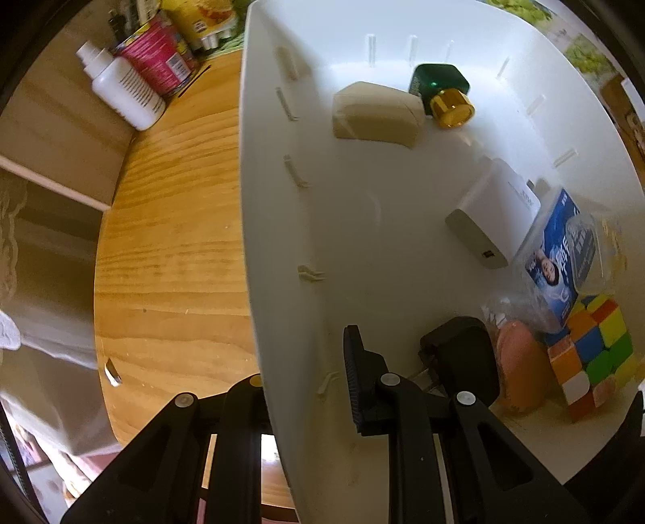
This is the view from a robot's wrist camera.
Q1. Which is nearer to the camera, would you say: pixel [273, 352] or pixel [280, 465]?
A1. pixel [273, 352]

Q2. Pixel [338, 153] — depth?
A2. approximately 15.5 cm

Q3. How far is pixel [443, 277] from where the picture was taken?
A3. approximately 13.9 cm

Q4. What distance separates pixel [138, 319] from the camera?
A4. approximately 15.9 cm

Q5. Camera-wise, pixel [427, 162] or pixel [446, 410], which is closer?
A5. pixel [446, 410]

